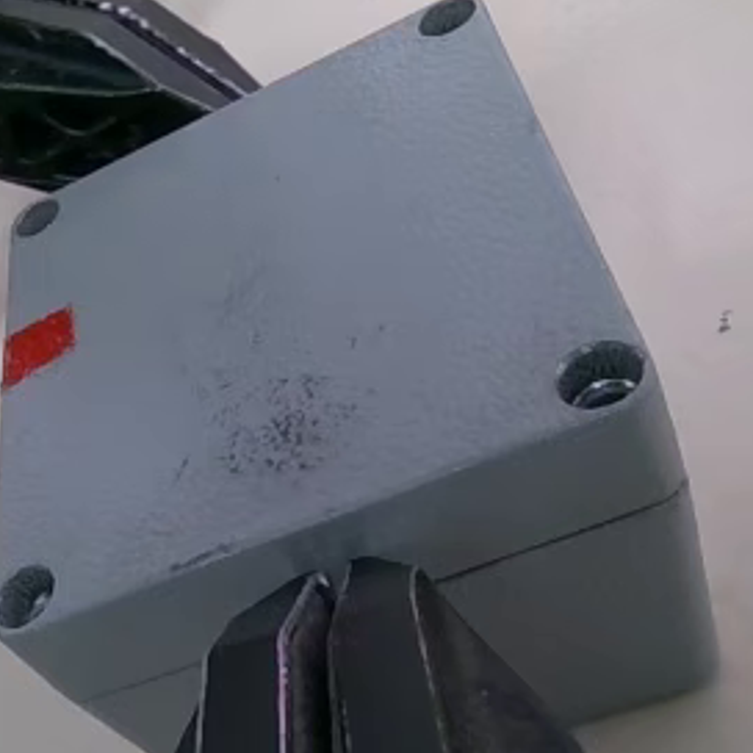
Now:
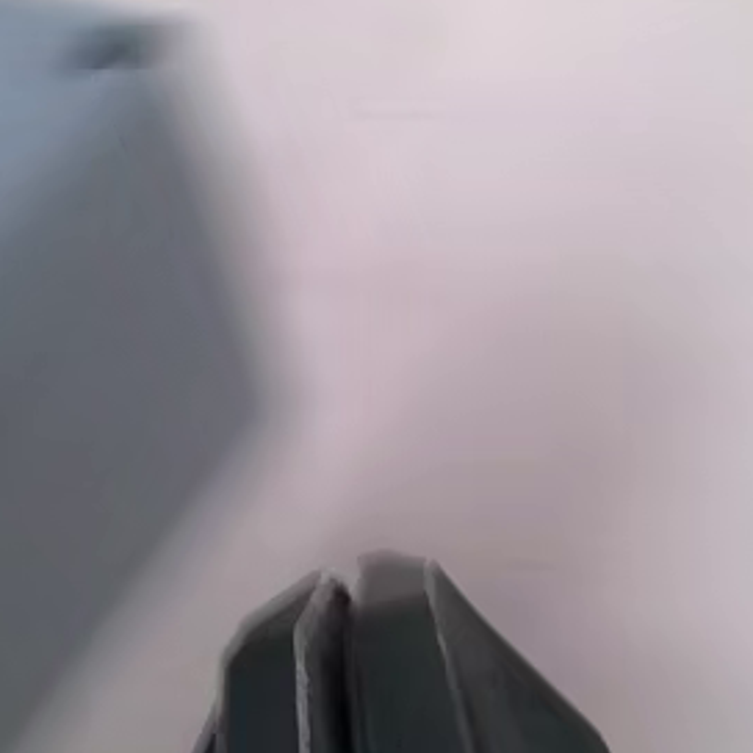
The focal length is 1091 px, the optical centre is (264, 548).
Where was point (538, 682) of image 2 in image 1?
on the gripper
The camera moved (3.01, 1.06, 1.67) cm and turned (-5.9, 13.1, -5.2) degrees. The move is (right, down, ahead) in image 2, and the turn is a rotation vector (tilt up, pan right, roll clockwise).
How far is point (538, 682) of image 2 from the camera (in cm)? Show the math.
Match in image 1: it moves with the camera, so can't triangulate
Estimated depth: about 7.5 cm
